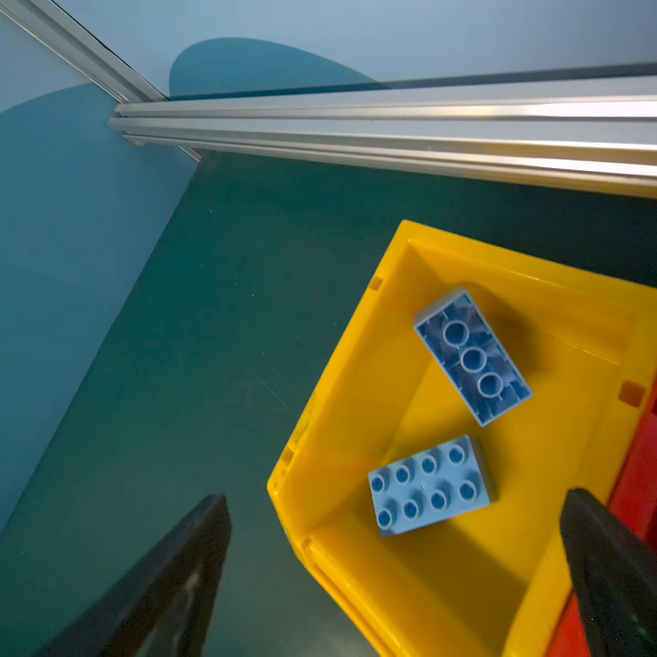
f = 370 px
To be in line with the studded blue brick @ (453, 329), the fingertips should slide 3.9 centimetres to the right.
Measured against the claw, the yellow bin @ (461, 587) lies right.
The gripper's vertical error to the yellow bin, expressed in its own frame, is 11.1 centimetres down.
